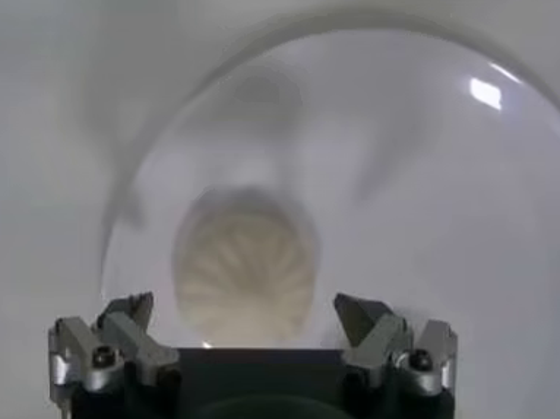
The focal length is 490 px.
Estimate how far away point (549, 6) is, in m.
0.310
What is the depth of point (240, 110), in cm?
28.3
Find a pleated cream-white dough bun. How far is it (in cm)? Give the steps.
Pixel: (244, 269)
Opposite edges: (174, 278), (313, 278)
Size in the image = 313 - 174 = 139 px
Actual size ≈ 8.3 cm
Depth = focal length * actual size / size in the image = 490 * 8.3 / 139 = 29.3 cm
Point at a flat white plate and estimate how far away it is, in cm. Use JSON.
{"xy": [511, 196], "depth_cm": 30.2}
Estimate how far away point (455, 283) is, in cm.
30.1
